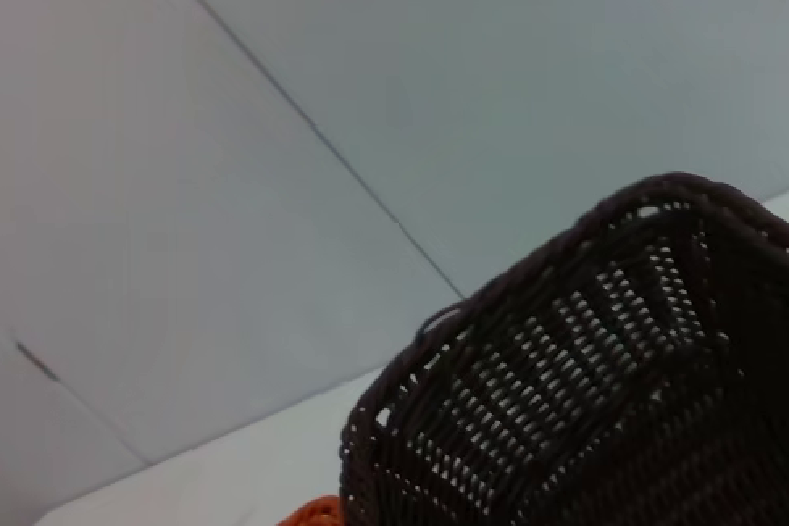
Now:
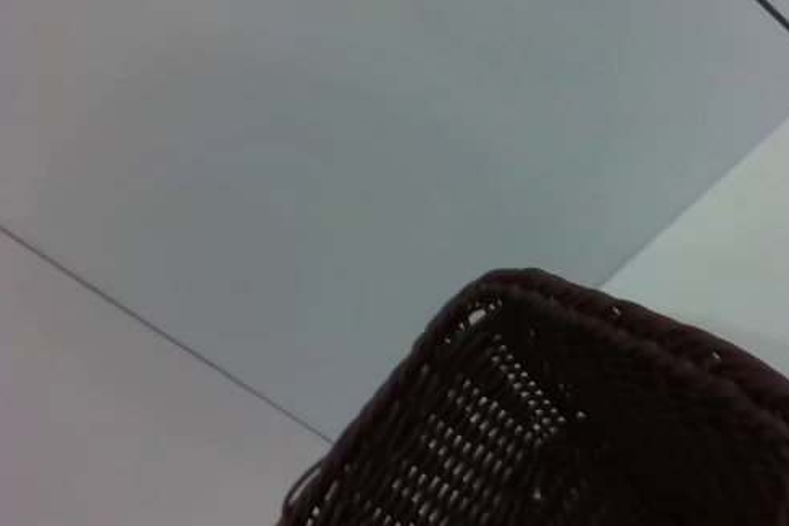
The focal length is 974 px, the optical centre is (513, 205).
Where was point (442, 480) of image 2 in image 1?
[570, 355]
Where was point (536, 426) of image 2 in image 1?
[672, 332]
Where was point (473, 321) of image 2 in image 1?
[643, 215]
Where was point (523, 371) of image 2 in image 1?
[678, 278]
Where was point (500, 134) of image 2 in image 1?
[703, 25]
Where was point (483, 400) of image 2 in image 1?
[629, 293]
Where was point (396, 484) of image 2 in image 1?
[525, 346]
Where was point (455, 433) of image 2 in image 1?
[594, 315]
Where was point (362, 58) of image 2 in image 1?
out of view
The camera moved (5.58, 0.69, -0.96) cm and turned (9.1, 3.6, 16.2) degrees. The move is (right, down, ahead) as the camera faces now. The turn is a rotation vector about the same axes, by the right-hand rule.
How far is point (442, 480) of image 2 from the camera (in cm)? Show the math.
In image 1: (570, 355)
Lens distortion: small
Corrected for the turn = (570, 355) rotated by (-9.1, -3.6, -16.2) degrees = (574, 502)
Parallax in x = 574 - 442 = 132 px
Pixels from centre = 574 - 513 = 61 px
Depth = (focal length × move right - pixels from centre × move ahead) / parallax = (974 × 5.58 - 61 × (-0.96)) / 132 = (5434.92 - (-58.56)) / 132 = 5493.48 / 132 = 41.6 cm
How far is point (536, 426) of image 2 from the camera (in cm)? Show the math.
In image 1: (672, 332)
Lens distortion: small
Corrected for the turn = (672, 332) rotated by (-9.1, -3.6, -16.2) degrees = (666, 447)
Parallax in x = 666 - 536 = 130 px
Pixels from centre = 666 - 513 = 153 px
Depth = (focal length × move right - pixels from centre × move ahead) / parallax = (974 × 5.58 - 153 × (-0.96)) / 130 = (5434.92 - (-146.88)) / 130 = 5581.8 / 130 = 42.9 cm
